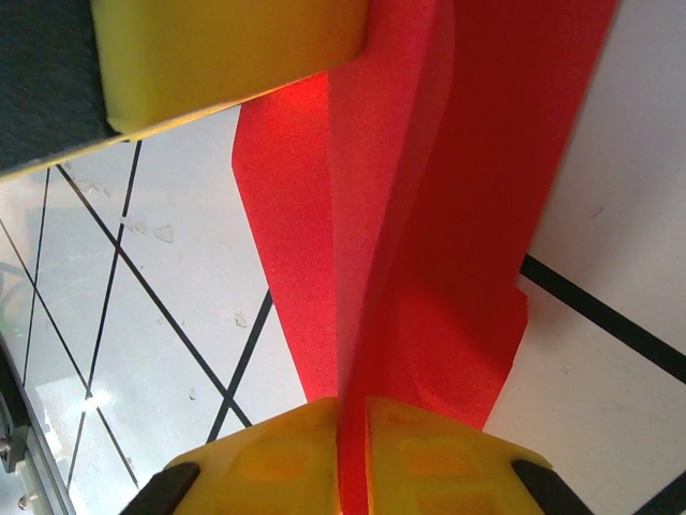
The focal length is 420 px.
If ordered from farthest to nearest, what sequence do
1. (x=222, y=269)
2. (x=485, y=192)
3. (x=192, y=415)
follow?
(x=192, y=415)
(x=222, y=269)
(x=485, y=192)

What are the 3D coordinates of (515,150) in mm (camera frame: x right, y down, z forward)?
(33, -22, 82)

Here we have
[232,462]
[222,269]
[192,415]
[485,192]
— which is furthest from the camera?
[192,415]

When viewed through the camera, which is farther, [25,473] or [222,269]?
[25,473]

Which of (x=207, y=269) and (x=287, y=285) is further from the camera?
(x=207, y=269)

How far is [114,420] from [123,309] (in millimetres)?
66

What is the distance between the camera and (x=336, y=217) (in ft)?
0.357

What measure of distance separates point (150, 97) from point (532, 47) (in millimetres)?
68

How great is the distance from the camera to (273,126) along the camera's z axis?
0.397ft

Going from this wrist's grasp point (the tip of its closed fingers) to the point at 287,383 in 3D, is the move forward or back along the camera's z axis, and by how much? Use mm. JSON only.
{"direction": "forward", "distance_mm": 39}

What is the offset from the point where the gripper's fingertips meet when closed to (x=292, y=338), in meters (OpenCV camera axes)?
(-0.017, -0.012, 0.033)

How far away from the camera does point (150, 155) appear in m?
0.174

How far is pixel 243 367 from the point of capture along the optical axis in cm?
14.6

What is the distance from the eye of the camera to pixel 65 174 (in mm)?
236

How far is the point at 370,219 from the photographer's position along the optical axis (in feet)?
0.330

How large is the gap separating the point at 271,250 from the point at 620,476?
9.8 centimetres

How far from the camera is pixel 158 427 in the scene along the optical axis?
7.53 inches

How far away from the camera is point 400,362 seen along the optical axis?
0.103 metres

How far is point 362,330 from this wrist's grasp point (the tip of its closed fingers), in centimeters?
2.1

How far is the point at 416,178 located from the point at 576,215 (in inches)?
1.27

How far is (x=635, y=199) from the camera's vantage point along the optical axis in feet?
0.235

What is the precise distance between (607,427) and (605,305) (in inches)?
0.89

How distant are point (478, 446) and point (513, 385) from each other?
0.081 ft

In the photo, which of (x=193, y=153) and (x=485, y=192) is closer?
(x=485, y=192)

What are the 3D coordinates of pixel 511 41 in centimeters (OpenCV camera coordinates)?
(3.2, -4.1, 7.9)

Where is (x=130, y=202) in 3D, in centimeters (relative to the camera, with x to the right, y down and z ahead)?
(-9.5, -2.7, 18.9)

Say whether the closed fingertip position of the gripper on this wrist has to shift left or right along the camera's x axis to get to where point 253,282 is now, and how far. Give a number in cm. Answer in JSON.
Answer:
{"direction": "left", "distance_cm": 3.1}
